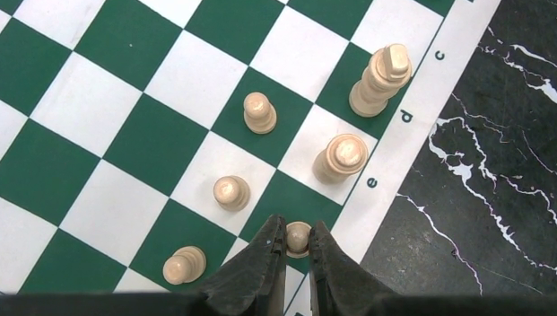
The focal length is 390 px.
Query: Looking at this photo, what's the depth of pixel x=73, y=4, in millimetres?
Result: about 198 millimetres
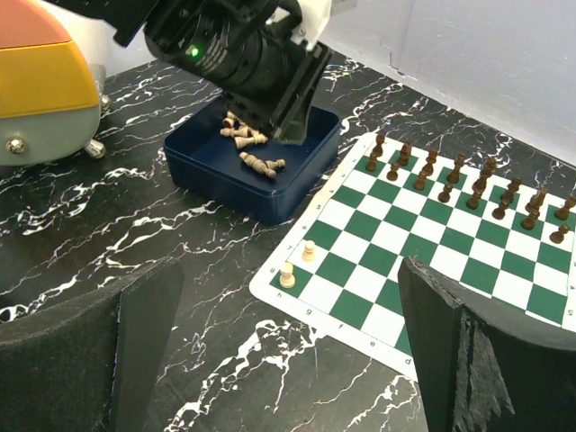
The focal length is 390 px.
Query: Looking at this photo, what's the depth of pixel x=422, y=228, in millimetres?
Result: about 484 millimetres
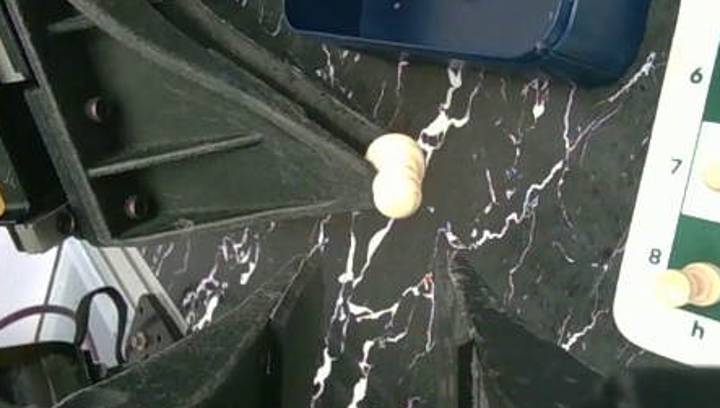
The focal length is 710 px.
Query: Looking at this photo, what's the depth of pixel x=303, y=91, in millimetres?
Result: about 193 millimetres
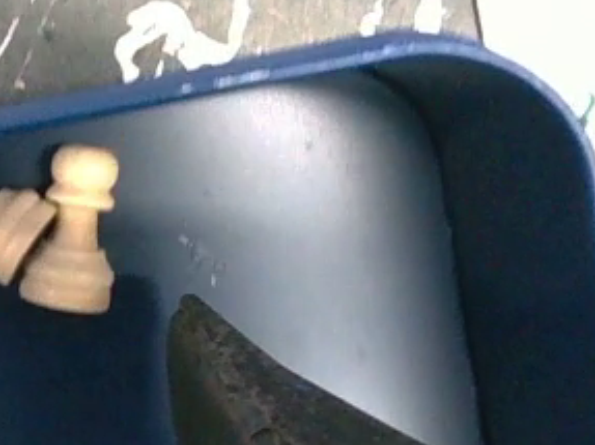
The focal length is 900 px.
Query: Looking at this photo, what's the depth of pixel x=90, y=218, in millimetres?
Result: about 149 millimetres
